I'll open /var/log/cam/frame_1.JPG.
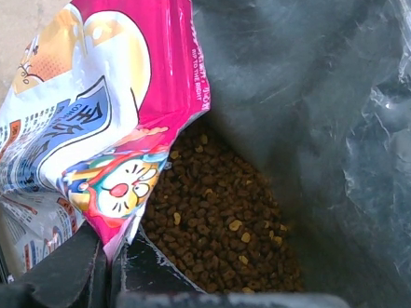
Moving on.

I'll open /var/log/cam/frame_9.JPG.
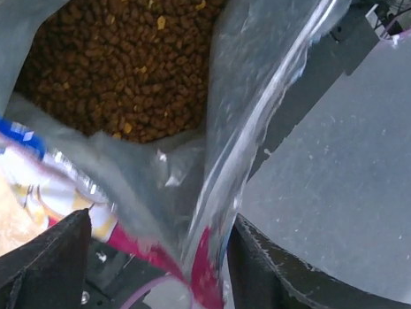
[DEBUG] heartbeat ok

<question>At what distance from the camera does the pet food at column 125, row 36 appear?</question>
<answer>About 10.6 inches</answer>
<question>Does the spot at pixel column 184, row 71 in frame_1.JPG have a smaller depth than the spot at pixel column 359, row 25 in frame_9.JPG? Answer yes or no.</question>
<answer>Yes</answer>
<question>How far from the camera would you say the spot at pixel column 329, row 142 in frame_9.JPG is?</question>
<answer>About 20.1 inches</answer>
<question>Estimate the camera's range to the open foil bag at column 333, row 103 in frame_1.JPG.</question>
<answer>About 8.9 inches</answer>
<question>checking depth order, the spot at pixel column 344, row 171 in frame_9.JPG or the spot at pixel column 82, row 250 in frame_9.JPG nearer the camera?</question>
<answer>The spot at pixel column 82, row 250 in frame_9.JPG</answer>
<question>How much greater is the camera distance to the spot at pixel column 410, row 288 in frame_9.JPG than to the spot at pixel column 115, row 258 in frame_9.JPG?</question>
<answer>About 8.0 inches</answer>
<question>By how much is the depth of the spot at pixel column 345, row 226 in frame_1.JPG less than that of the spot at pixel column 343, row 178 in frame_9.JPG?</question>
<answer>11.7 inches</answer>
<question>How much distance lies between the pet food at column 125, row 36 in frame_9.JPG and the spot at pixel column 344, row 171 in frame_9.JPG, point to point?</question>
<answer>About 14.7 inches</answer>
